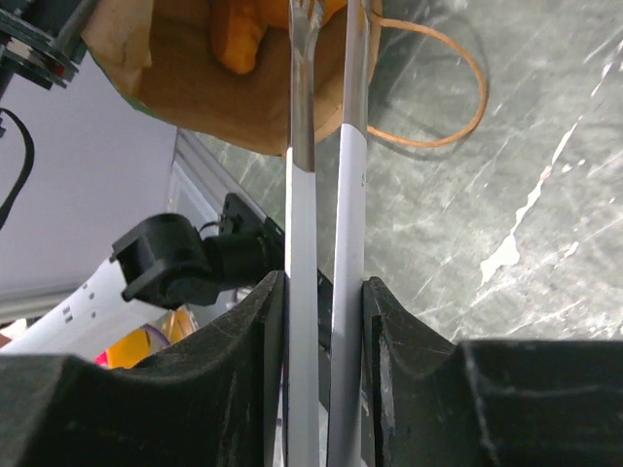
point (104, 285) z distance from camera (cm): 40.9
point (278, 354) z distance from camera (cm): 13.1
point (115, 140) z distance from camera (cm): 63.1
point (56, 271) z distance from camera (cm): 69.4
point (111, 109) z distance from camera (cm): 60.4
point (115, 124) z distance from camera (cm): 61.9
